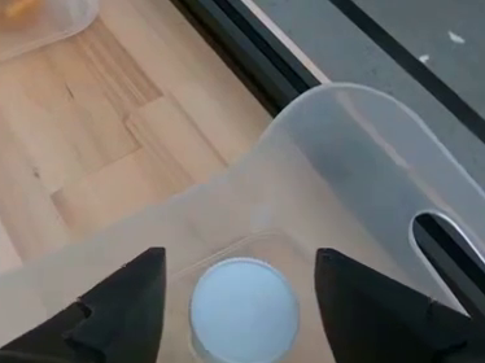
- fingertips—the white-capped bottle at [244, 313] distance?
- 1.6cm
